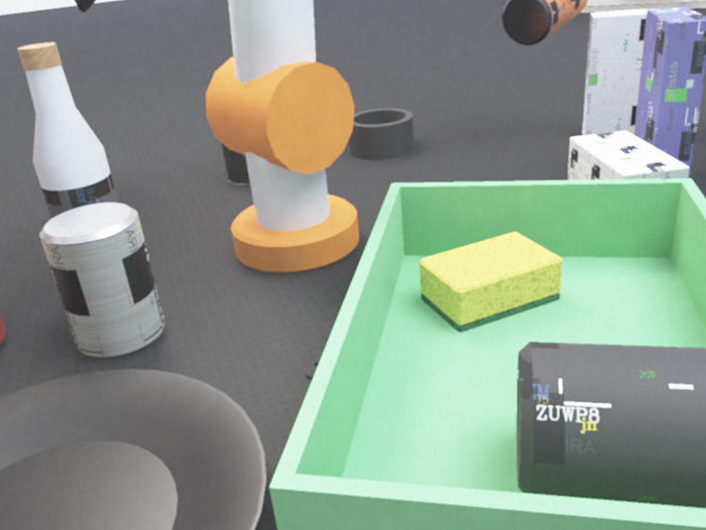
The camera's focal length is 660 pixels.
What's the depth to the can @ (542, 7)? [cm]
78.6

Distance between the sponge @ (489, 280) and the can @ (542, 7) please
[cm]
43.7

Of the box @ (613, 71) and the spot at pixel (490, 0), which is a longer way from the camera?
spot at pixel (490, 0)

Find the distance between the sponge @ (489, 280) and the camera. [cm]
51.2

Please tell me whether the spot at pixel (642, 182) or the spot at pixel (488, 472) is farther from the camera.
spot at pixel (642, 182)

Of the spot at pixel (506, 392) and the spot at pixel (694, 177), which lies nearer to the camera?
spot at pixel (506, 392)

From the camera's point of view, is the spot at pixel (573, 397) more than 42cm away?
No

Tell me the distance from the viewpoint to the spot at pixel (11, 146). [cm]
117.8

